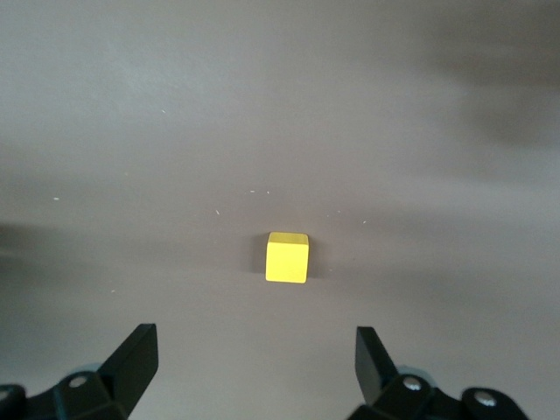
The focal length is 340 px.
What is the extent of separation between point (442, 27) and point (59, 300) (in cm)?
62.0

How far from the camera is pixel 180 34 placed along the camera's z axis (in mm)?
401

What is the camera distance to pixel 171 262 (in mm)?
465

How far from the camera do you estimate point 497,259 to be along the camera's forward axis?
1.465ft

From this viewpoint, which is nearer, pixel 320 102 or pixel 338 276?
pixel 320 102

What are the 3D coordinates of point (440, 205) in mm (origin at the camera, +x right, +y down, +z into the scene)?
(204, -8, 434)

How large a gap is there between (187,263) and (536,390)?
53.3 centimetres

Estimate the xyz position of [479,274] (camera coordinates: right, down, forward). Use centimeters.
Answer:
(26.6, 8.5, 45.2)

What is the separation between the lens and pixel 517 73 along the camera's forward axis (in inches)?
15.60

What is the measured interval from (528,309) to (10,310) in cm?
73.7

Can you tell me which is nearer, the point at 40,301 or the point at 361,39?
the point at 361,39

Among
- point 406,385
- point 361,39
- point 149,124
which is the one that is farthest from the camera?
point 149,124

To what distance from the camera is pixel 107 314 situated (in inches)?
19.16

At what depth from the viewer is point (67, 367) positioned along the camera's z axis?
0.509 metres

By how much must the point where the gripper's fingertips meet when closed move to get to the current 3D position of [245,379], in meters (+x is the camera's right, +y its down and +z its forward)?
(-0.044, 0.190, 0.338)

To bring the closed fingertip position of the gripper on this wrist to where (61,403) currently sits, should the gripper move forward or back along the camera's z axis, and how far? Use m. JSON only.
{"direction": "back", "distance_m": 0.067}

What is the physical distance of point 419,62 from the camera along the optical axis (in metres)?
0.398

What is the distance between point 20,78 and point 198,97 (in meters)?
0.224

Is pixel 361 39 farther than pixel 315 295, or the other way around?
pixel 315 295

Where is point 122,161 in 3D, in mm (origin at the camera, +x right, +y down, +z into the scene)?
(-206, -65, 437)

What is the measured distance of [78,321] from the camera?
491mm

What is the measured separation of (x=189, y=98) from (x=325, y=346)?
384 millimetres

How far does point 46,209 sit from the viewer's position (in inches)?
17.92

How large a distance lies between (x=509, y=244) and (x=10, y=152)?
2.185 ft

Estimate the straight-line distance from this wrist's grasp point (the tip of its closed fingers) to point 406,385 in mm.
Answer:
78

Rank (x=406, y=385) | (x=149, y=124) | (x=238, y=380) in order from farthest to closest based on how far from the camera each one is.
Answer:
(x=238, y=380) → (x=149, y=124) → (x=406, y=385)

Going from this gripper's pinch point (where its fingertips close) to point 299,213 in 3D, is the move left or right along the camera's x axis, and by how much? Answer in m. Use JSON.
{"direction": "right", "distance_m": 0.034}
